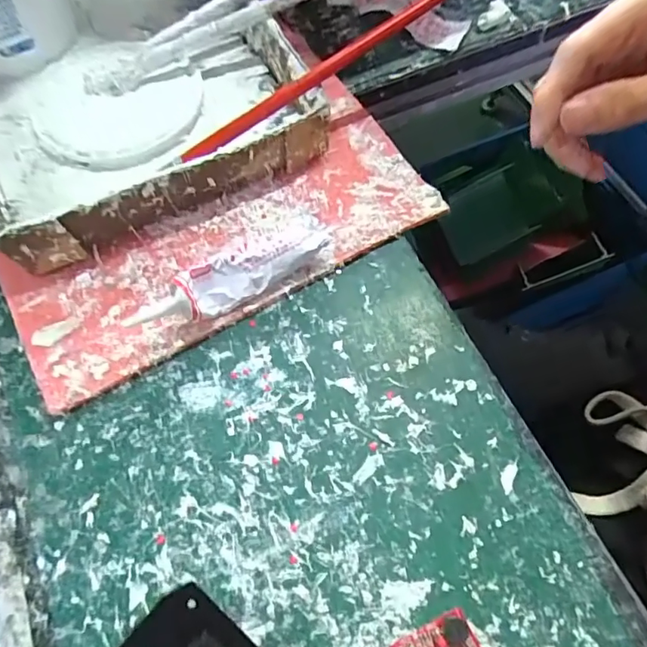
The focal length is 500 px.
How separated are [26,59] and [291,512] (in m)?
0.396

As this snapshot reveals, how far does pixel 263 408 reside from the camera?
281 mm

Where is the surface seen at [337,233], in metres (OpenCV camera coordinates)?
(0.009, -0.059, 0.329)

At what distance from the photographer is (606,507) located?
396mm

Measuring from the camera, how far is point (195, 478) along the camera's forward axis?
10.42 inches

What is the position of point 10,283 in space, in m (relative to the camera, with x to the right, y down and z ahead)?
(-0.198, -0.025, 0.315)

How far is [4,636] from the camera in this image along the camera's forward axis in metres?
0.235

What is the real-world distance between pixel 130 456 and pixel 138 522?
0.035 m

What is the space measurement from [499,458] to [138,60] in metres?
0.367

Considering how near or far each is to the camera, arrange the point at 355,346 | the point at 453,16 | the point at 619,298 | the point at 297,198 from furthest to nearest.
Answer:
the point at 619,298, the point at 453,16, the point at 297,198, the point at 355,346

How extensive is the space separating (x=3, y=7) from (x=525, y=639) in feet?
1.653

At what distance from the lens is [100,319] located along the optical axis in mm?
303

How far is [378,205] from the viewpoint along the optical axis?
34.0cm

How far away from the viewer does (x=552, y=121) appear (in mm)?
236

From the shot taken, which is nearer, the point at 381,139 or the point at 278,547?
the point at 278,547

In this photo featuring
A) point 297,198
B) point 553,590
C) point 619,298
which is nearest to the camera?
point 553,590

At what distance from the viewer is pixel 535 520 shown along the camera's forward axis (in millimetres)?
252

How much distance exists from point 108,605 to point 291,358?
0.154m

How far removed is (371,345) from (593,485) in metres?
0.253

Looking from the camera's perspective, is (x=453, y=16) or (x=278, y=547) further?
(x=453, y=16)

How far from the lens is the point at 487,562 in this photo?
24.3cm

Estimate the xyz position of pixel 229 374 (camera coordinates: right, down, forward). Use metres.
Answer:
(-0.055, 0.030, 0.292)
